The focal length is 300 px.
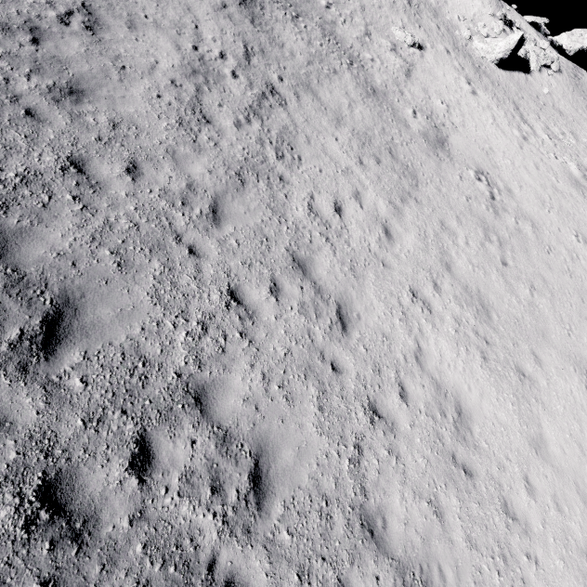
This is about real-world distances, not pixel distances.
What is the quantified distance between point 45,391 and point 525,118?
30220 mm

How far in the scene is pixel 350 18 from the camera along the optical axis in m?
17.6

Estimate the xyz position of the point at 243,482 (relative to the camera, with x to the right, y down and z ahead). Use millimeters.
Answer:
(-828, 3163, 4960)

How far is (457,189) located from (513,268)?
4175 millimetres

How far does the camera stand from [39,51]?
6788mm

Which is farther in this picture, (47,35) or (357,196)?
(357,196)

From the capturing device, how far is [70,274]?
5070 mm

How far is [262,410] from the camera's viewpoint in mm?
5650

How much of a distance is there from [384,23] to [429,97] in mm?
7080

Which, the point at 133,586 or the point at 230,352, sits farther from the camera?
the point at 230,352

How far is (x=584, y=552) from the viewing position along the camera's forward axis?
7294 millimetres

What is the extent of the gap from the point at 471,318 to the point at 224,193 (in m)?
8.64

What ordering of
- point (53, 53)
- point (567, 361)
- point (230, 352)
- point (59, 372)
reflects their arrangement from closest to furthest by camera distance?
point (59, 372), point (230, 352), point (53, 53), point (567, 361)

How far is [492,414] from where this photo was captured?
326 inches

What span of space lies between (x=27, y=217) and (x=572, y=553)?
13.8m

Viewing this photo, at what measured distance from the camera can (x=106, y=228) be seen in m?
5.76

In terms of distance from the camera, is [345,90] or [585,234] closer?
[345,90]

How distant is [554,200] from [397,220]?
1188 cm

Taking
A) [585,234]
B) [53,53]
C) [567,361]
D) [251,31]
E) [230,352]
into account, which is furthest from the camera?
[585,234]

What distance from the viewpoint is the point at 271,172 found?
29.7ft

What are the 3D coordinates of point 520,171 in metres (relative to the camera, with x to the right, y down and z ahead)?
(12.72, -6.83, 16.62)

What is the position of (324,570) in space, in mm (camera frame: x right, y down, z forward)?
(522, 4631, 4942)

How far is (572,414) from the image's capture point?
9.28 metres
